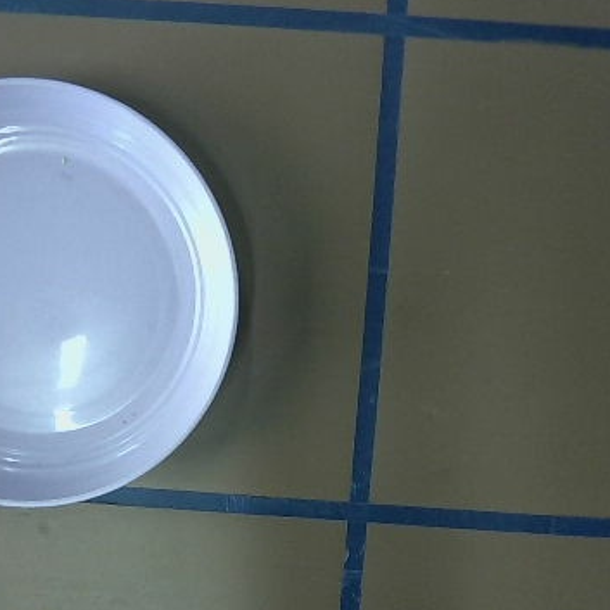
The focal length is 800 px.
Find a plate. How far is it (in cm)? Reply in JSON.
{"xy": [26, 268], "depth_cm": 39.7}
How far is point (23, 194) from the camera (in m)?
0.393
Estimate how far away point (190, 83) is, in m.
0.391
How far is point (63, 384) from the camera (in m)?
0.403
